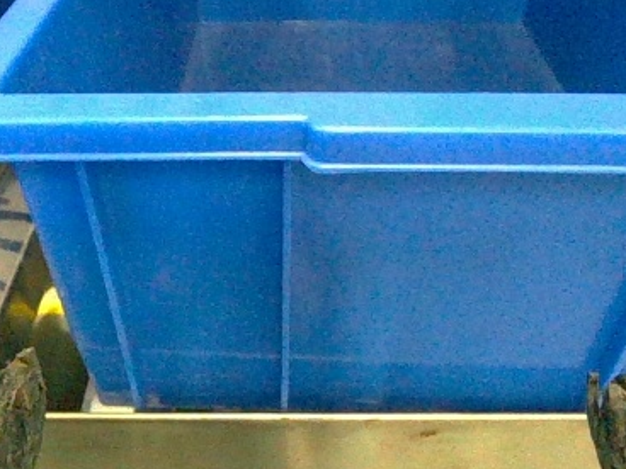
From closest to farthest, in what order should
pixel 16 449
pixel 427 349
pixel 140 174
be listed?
pixel 16 449 < pixel 140 174 < pixel 427 349

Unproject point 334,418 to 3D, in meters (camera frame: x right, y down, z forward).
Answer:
(0.008, 0.071, 0.262)

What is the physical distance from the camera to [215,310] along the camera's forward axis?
0.259 m

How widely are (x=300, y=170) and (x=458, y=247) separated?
63 mm

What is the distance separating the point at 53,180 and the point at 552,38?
48.7cm

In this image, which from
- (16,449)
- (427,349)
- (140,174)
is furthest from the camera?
(427,349)

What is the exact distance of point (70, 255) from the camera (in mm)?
237

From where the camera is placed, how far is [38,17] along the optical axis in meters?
0.248

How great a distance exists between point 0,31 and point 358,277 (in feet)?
0.515

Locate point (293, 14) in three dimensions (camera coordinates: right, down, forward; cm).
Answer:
(-1.9, -20.8, 64.1)

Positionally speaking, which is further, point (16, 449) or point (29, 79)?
point (29, 79)

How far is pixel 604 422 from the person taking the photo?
10.2 cm

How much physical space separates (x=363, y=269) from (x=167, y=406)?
4.84 inches

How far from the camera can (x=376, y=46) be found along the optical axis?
0.617m

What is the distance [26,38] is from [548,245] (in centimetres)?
19.6

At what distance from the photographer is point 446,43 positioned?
2.050 feet

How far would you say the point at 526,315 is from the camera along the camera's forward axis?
26.0cm

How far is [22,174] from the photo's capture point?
0.213 m

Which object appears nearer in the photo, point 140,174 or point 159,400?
point 140,174

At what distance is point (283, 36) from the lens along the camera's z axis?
2.049ft

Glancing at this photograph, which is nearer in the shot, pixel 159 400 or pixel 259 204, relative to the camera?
pixel 259 204

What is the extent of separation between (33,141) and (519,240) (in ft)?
0.523

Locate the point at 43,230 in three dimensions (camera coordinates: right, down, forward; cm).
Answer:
(-9.3, -0.2, 22.8)
